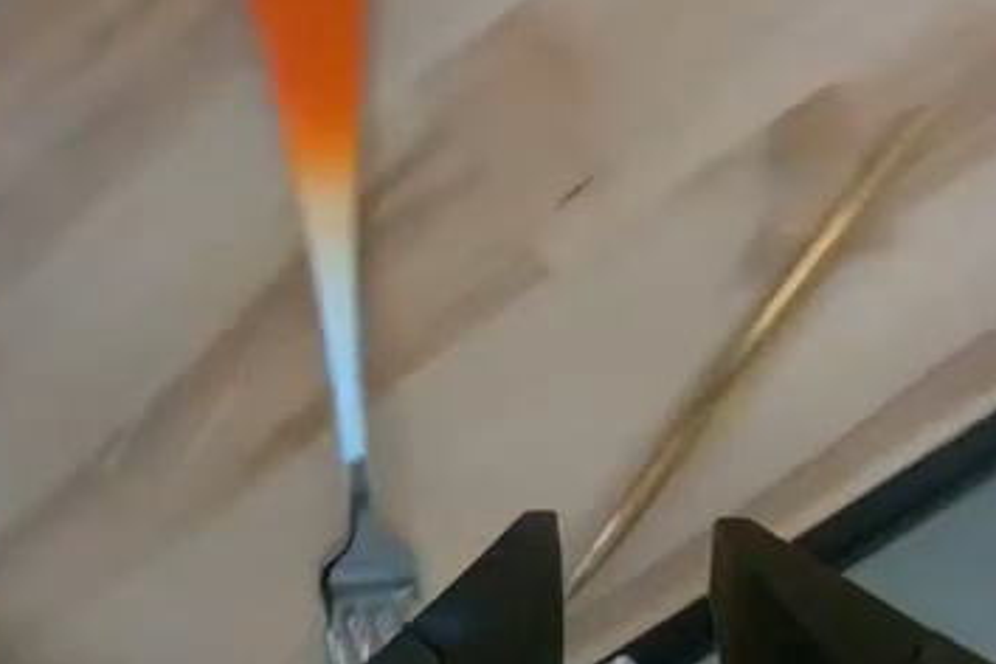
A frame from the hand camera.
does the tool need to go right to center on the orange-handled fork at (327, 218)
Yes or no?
no

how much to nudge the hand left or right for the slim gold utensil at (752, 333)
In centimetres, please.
right by 3.1cm

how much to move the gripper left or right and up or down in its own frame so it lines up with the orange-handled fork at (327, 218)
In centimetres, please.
left by 5.0cm, up by 3.0cm

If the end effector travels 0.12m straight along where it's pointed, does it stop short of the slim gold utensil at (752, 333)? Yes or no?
no

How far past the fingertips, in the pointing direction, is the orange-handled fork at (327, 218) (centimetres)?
about 6.2cm

